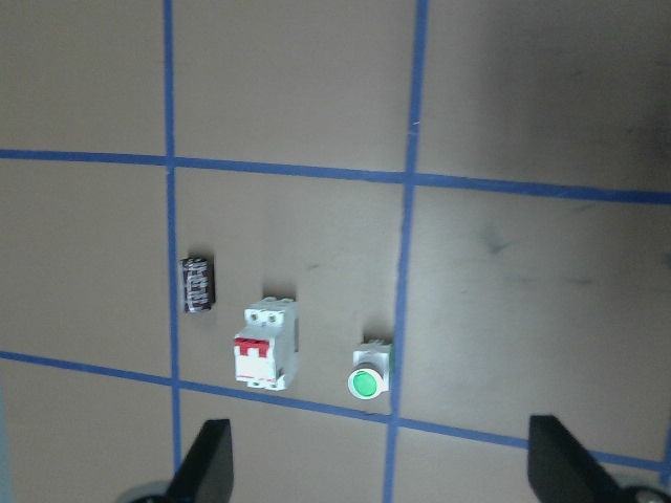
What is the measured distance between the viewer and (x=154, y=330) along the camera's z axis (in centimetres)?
52.3

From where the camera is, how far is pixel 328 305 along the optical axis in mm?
474

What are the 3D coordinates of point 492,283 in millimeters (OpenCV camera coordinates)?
(136, 29, 435)

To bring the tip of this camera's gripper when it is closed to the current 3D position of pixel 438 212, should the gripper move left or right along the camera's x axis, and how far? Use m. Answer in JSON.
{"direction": "right", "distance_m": 0.077}

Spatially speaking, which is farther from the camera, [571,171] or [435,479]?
[435,479]

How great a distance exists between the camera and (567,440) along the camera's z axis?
127mm

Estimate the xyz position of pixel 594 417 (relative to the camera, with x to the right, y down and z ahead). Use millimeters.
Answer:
(230, 151, 436)

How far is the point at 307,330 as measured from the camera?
48.3 cm

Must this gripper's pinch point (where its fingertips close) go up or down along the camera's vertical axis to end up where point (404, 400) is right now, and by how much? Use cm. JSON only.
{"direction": "down", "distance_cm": 8.8}

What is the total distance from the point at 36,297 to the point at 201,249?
21.9 centimetres

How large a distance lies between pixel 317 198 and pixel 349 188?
0.033 meters

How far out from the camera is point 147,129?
1.588 ft

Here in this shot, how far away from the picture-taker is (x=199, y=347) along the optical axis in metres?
0.514

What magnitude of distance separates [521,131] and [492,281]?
0.432ft

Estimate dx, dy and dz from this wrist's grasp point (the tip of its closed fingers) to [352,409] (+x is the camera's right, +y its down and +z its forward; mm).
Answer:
(1, 101, 326)

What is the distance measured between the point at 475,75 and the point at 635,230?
7.29 inches

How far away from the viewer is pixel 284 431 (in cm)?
50.9

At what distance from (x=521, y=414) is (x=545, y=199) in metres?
0.199

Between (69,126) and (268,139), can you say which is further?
(69,126)

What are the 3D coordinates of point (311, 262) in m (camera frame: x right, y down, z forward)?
(-0.027, 0.011, 0.470)

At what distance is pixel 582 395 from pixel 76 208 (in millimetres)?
537

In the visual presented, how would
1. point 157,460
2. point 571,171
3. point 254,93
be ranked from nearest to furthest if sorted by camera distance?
point 571,171 < point 254,93 < point 157,460

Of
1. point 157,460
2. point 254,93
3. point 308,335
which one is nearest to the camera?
point 254,93

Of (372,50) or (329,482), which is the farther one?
(329,482)

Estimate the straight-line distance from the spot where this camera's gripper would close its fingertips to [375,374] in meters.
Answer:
0.268

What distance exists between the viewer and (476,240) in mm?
432

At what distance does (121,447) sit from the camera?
56.2cm
